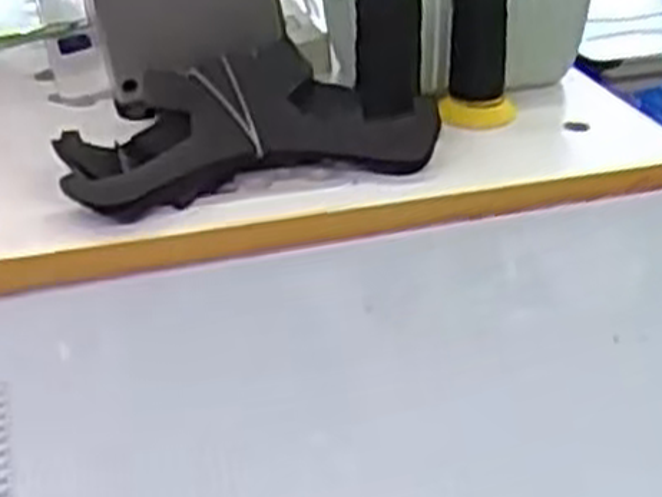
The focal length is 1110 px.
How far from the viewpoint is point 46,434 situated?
69.0 centimetres

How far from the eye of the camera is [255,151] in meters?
0.73

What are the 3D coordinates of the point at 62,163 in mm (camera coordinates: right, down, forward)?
(-171, -54, 716)

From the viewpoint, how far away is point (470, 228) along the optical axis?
2.419ft

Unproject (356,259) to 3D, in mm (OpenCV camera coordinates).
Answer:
(16, 7, 721)

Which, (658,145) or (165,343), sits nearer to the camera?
(165,343)

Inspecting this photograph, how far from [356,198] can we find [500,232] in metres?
0.10

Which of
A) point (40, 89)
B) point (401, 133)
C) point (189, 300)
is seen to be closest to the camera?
point (189, 300)

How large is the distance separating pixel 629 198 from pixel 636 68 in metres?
0.38

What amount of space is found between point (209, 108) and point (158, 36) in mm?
325

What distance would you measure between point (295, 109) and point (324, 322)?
15.1cm

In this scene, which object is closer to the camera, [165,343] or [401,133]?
[165,343]

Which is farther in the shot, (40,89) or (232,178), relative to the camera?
(40,89)

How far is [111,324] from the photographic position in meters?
0.69

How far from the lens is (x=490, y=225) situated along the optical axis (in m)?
0.74

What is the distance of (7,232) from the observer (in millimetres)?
666

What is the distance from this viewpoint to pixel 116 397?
702mm

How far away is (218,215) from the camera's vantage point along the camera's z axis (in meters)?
0.72

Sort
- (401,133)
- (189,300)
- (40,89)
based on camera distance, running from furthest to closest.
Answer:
(40,89), (401,133), (189,300)

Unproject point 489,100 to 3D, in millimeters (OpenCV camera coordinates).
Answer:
(122, -114, 851)

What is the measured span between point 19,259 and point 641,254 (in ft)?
1.35

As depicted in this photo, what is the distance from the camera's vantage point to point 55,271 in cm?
66.5

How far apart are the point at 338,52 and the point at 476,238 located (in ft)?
0.99
